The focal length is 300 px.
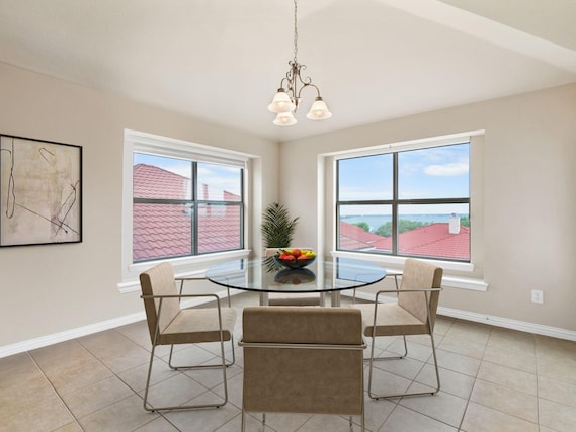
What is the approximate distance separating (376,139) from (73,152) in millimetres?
3466

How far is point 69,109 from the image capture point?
2.81 meters

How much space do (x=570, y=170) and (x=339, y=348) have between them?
3002 mm

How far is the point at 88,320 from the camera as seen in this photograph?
2.98m

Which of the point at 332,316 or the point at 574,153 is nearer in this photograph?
the point at 332,316

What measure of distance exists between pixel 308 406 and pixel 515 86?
333cm

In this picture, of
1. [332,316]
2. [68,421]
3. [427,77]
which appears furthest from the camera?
[427,77]

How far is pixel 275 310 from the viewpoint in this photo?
1259 mm

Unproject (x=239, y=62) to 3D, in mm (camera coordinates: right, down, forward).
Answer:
(-422, -1327, 2578)

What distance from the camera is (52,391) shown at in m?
2.03

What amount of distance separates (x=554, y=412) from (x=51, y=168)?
13.7 feet

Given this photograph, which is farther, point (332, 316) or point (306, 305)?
point (306, 305)

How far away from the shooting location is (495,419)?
70.5 inches

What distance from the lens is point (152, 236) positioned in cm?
372

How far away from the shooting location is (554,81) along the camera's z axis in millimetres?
2777

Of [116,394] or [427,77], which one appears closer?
[116,394]

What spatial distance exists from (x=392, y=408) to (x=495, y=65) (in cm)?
278

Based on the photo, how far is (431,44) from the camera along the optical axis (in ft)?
7.58

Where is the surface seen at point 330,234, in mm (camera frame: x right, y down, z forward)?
(665, 287, 4745)

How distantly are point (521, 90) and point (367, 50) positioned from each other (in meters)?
1.74

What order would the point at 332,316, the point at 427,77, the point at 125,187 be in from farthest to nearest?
1. the point at 125,187
2. the point at 427,77
3. the point at 332,316

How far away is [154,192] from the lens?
3.73 meters

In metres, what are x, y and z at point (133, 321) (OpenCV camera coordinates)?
(-1.73, 1.18, 3.32)
